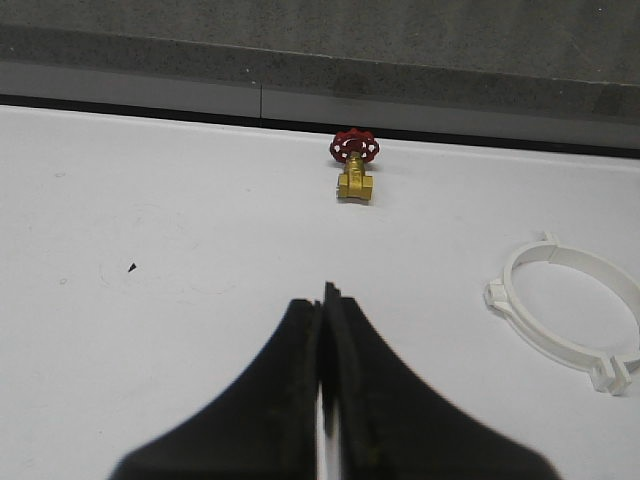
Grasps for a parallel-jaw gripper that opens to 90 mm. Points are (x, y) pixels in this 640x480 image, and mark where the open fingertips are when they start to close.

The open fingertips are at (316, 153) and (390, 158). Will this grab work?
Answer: Yes

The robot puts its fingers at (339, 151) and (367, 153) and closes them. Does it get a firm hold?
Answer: No

